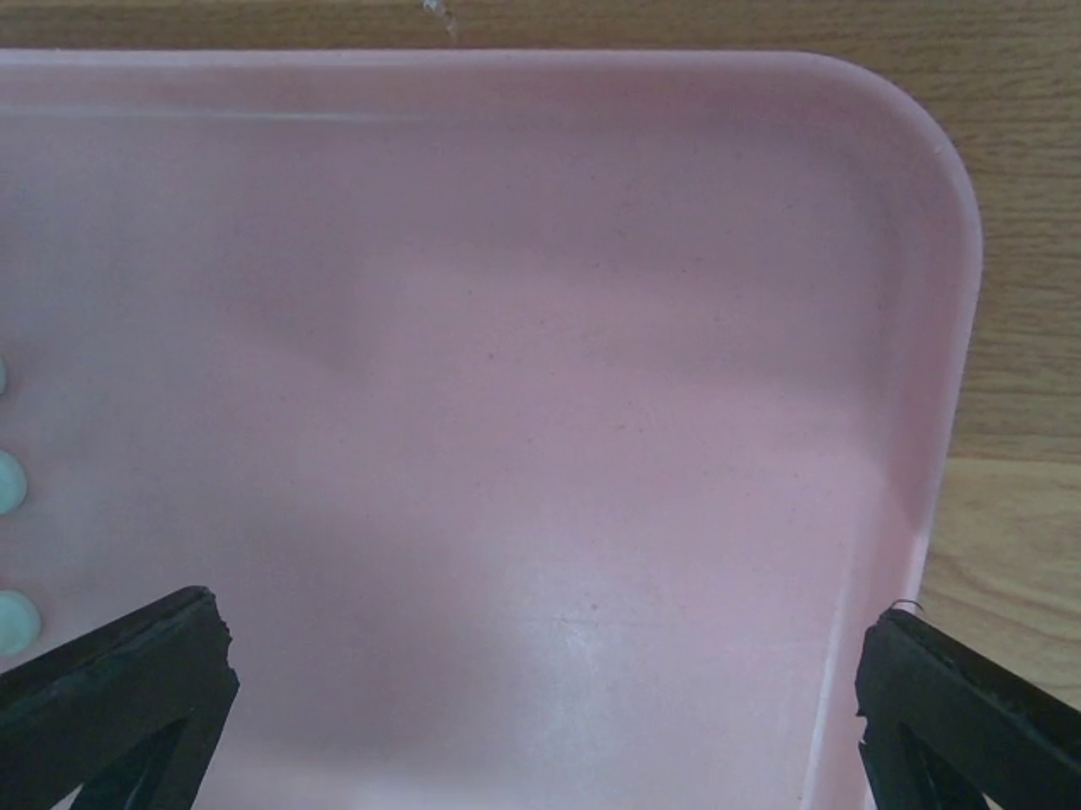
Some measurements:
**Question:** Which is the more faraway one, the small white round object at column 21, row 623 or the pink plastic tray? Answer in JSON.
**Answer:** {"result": "small white round object"}

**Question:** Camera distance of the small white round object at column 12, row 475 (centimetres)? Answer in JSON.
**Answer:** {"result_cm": 15.2}

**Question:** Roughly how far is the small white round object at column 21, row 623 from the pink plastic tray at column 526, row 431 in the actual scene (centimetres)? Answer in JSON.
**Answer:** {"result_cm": 13.6}

